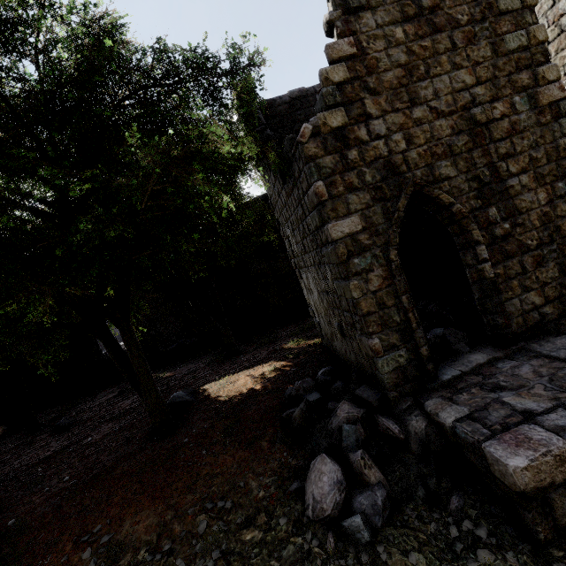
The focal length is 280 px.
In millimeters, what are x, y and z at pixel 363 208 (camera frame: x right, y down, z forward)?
(1649, -1522, 5766)

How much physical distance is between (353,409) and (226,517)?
3059 mm

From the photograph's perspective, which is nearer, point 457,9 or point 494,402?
point 494,402

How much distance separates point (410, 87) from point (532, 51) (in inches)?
117

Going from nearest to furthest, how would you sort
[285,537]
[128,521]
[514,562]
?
[514,562]
[285,537]
[128,521]

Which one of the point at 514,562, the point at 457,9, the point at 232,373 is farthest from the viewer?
the point at 232,373

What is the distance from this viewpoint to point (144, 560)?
4715 mm

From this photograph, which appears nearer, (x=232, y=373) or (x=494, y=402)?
(x=494, y=402)

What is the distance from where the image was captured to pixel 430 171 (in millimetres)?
5918

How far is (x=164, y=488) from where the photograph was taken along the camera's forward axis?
5938 mm

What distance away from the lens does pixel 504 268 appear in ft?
20.2

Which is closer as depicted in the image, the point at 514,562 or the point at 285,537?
the point at 514,562

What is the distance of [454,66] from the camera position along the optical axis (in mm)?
5949

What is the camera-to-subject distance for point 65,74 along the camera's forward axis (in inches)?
214

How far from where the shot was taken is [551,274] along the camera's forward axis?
629 cm

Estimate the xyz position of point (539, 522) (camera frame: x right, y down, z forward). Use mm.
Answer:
(3334, 3115, 3686)

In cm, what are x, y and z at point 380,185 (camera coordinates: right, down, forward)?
(200, -200, 580)

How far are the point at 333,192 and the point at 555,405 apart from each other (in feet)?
16.6

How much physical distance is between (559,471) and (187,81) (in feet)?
32.5

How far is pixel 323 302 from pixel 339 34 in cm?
638

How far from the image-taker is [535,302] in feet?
20.5

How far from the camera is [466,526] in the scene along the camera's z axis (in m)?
4.14

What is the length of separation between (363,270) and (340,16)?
5.08 meters
